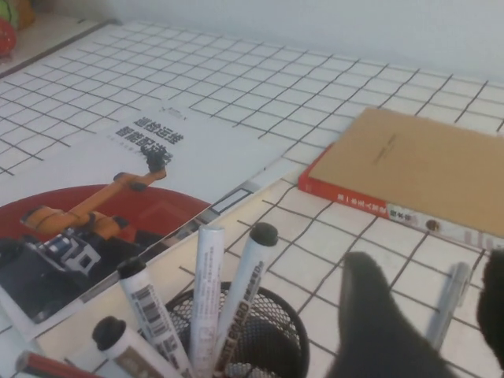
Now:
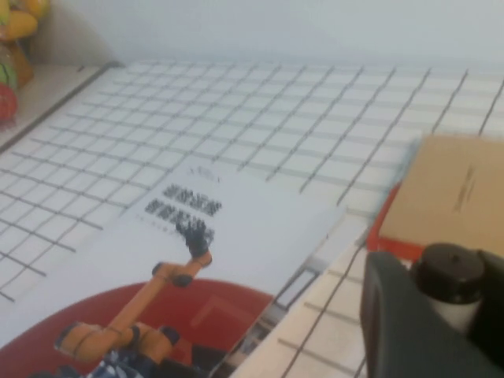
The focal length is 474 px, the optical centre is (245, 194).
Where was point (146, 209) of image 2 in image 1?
[118, 132]
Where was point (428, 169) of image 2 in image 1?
[361, 134]
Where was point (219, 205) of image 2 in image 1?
[181, 137]
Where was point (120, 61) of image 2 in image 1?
[119, 20]
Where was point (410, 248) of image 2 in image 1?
[331, 187]
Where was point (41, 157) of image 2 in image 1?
[31, 88]
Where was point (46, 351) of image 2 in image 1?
[13, 223]
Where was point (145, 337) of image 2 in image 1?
[99, 221]
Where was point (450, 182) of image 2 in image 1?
[375, 145]
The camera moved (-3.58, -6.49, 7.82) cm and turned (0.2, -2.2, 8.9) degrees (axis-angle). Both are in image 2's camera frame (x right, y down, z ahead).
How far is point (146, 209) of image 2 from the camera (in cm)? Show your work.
Same point in image 1: (118, 132)
Lens distortion: small
Without the rotation = (118, 132) rotated by (-0.2, 2.2, -8.9) degrees = (129, 153)
Disparity in y = 153 − 209 = -56 px
Pixels from centre = 153 − 194 = -41 px
Depth = (focal length × move down − pixels from centre × move ahead) / disparity = (474 × (-6.49) − (-41) × 7.82) / (-56) = (-3076.26 − (-320.62)) / (-56) = -2755.64 / (-56) = 49.2 cm
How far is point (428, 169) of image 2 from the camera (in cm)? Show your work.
Same point in image 1: (361, 134)
Lens distortion: small
Without the rotation = (361, 134) rotated by (-0.2, 2.2, -8.9) degrees = (370, 116)
Disparity in x = 370 − 428 = -58 px
Pixels from centre = 370 − 245 = 125 px
Depth = (focal length × move right − pixels from centre × move ahead) / disparity = (474 × (-3.58) − 125 × 7.82) / (-58) = (-1696.92 − 977.5) / (-58) = -2674.42 / (-58) = 46.1 cm
